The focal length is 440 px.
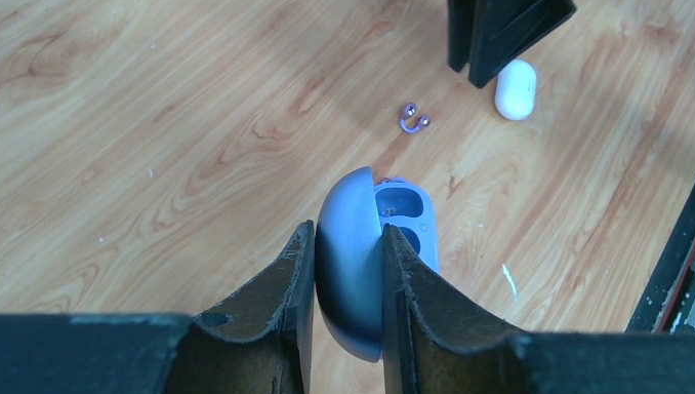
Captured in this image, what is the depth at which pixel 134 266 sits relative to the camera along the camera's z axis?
350 millimetres

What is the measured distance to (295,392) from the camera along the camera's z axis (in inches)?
3.55

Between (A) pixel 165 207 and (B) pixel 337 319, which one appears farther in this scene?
(A) pixel 165 207

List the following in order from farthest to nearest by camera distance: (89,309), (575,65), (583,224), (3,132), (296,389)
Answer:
(575,65)
(583,224)
(3,132)
(89,309)
(296,389)

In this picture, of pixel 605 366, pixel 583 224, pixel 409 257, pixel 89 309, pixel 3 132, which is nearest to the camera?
pixel 605 366

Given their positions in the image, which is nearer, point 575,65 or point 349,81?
point 349,81

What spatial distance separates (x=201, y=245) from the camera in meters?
0.363

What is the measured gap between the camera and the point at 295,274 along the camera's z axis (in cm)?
10.0

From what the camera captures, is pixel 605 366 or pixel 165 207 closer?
pixel 605 366

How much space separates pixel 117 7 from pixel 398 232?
1.349 feet

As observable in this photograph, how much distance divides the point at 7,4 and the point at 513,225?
1.659ft

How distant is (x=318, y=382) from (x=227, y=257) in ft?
0.399

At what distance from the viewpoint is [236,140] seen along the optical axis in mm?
394

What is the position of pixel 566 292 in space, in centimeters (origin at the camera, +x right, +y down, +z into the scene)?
(20.0, 8.7, 40.2)

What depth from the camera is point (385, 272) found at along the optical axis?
0.124 m

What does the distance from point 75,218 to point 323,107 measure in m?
0.228

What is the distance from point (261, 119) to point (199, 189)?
84mm

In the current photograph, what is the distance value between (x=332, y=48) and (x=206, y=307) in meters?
0.268

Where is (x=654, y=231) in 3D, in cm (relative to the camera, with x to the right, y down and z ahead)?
(30.8, 3.4, 43.6)

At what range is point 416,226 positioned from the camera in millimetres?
158

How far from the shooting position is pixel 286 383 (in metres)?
0.077

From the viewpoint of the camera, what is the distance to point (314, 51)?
435 mm

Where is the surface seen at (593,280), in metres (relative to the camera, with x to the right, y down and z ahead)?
(0.229, 0.078, 0.409)
